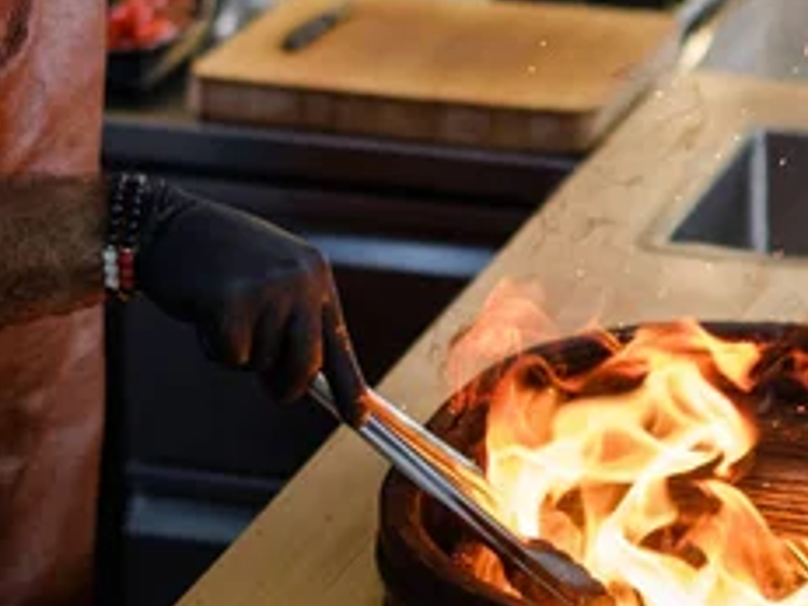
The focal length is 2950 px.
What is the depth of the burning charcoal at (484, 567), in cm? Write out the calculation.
Edge pixels: (468, 541), (512, 600)
Real size ≈ 4.3 cm
Size in pixels = √((512 − 468)² + (600 − 541)²) = 74 px
Depth = focal length × real size ÷ size in pixels = 2950 × 4.3 ÷ 74 = 171.4 cm
